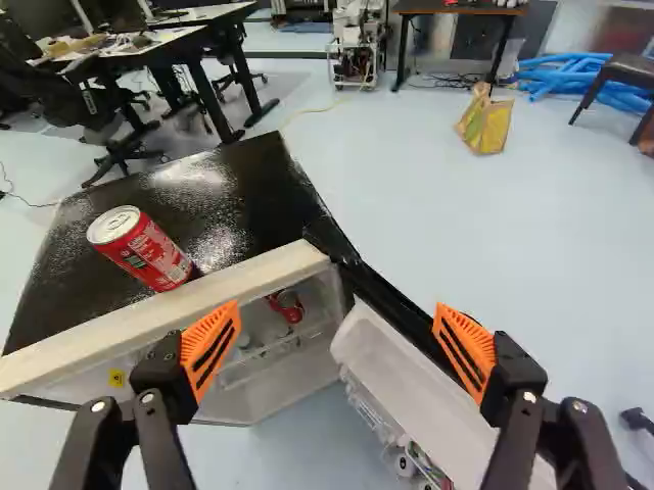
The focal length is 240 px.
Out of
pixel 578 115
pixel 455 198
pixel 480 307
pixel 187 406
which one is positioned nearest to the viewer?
pixel 187 406

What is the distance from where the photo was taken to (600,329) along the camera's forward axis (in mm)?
1002

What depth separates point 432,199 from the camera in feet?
5.088

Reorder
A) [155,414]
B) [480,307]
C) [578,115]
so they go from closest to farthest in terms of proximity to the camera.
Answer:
[155,414], [480,307], [578,115]

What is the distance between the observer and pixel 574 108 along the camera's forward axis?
2088 mm

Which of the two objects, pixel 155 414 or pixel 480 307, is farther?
pixel 480 307

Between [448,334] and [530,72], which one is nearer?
[448,334]

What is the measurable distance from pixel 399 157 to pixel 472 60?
183.6 cm

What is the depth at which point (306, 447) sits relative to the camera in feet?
2.800

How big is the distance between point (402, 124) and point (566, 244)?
156.7 cm

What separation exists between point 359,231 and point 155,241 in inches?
48.29

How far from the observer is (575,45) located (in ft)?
7.465

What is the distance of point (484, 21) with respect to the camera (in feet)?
7.548

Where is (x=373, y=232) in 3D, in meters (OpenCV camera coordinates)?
(0.211, -0.142, 1.432)

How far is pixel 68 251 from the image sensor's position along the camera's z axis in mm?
378

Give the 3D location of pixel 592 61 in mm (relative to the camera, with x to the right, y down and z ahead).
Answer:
(2237, -1717, 2017)

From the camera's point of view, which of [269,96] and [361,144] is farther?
[269,96]

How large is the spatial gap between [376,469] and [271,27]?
21.882 ft

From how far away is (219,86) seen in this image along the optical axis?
293.9 cm

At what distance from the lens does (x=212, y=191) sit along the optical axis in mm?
439

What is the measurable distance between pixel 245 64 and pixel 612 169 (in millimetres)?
2987

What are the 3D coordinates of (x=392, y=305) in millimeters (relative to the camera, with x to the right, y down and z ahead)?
(71, 63, 312)

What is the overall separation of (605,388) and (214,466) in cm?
145.9
